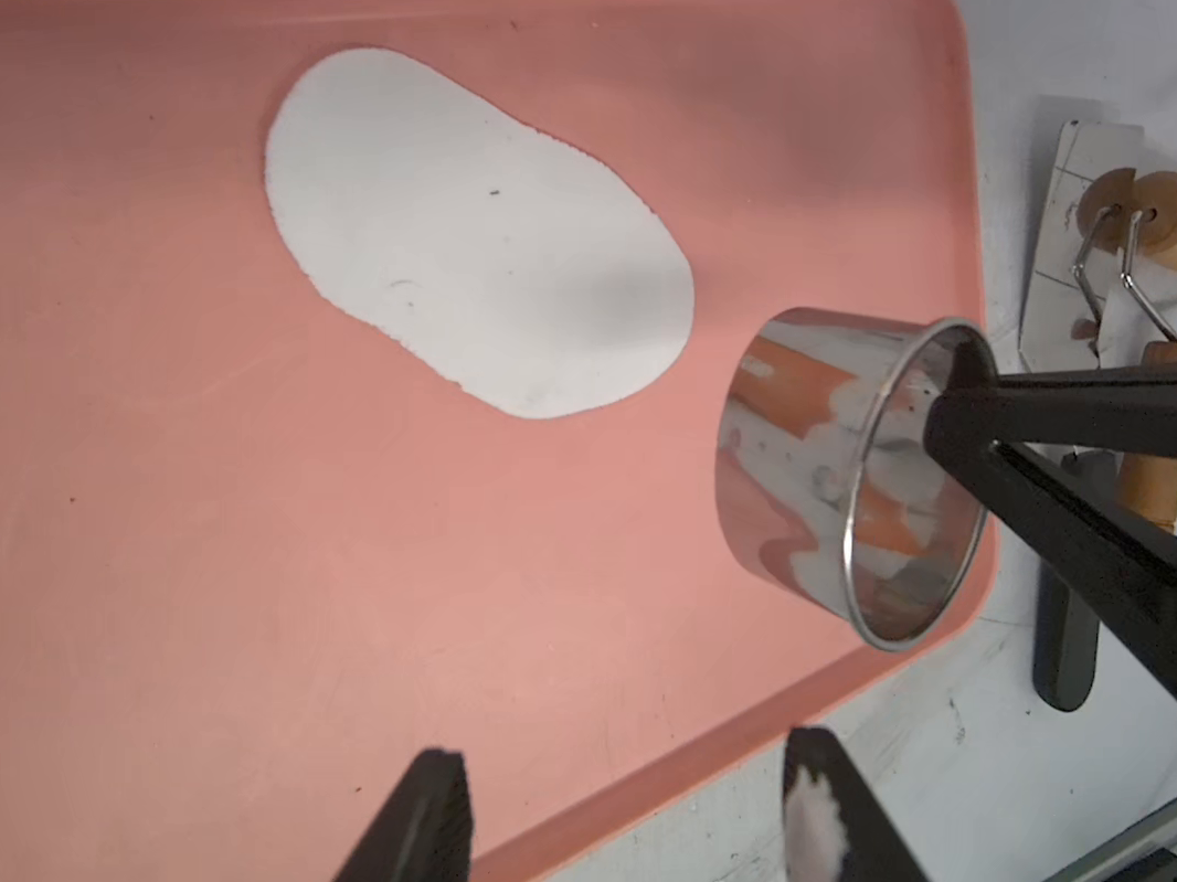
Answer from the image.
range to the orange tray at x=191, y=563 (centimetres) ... 20.6
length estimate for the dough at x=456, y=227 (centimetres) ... 14.7
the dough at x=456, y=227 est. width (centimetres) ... 7.7
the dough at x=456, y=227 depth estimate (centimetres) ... 22.9
